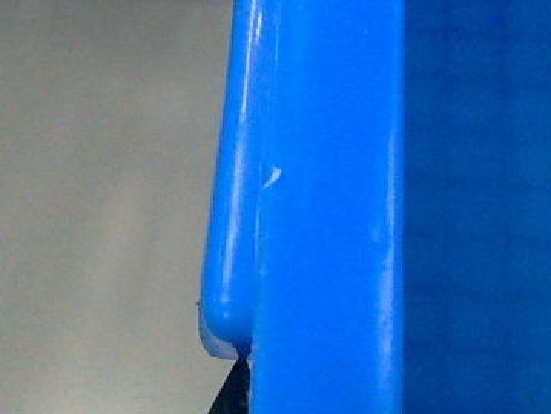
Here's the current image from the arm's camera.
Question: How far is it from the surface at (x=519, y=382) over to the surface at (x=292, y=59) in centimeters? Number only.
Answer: 18.0

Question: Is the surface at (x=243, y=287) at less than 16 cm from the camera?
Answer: Yep.

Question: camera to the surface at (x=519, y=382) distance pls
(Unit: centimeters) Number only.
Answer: 21.3

